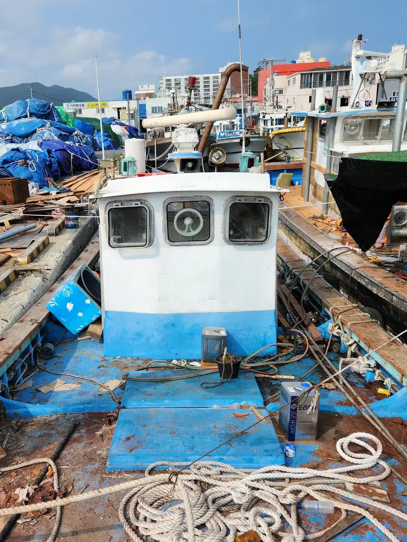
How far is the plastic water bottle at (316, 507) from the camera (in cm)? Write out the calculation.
Opposite edges: (297, 505), (334, 507)
True size ≈ 26.3 cm
Apparent size = √((334 - 297)² + (507 - 505)²) = 37 px
Focal length ≈ 430 px
Depth = focal length × true size / apparent size = 430 × 26.3 / 37 = 305.6 cm
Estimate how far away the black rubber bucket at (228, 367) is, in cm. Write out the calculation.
Opposite edges: (215, 358), (242, 358)
True size ≈ 27.7 cm
Apparent size = 242 - 215 = 27 px
Depth = focal length × true size / apparent size = 430 × 27.7 / 27 = 441.1 cm
